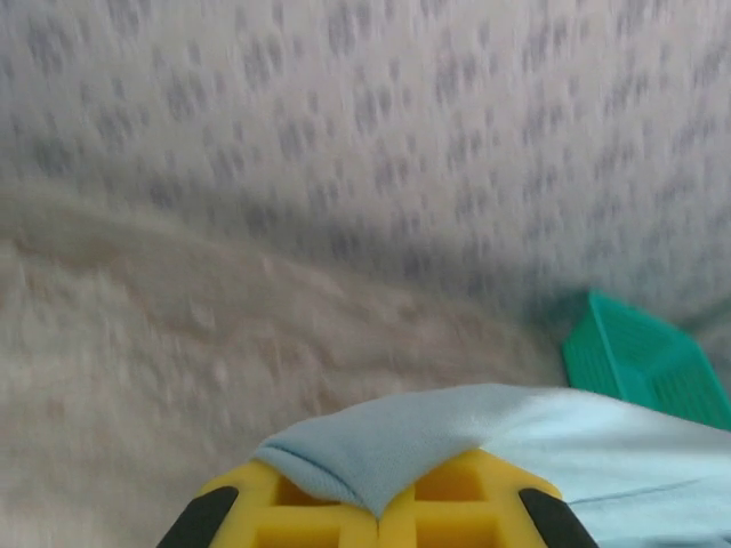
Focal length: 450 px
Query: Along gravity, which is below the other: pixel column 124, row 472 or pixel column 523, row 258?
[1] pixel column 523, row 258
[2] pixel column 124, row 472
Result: [2] pixel column 124, row 472
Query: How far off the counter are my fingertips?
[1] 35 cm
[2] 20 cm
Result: [1] 35 cm
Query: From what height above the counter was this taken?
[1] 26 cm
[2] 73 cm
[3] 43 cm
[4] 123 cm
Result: [3] 43 cm
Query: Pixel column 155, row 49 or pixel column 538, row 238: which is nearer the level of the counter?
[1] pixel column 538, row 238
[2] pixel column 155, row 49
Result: [1] pixel column 538, row 238
